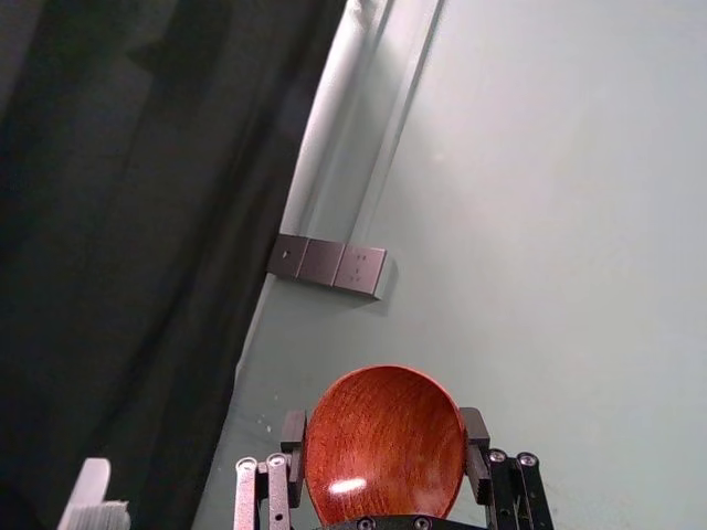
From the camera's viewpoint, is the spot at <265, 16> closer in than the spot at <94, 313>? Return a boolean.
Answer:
false
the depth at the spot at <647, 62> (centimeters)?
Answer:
67.1 centimeters
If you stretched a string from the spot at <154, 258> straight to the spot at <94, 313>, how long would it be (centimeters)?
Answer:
13.4 centimeters
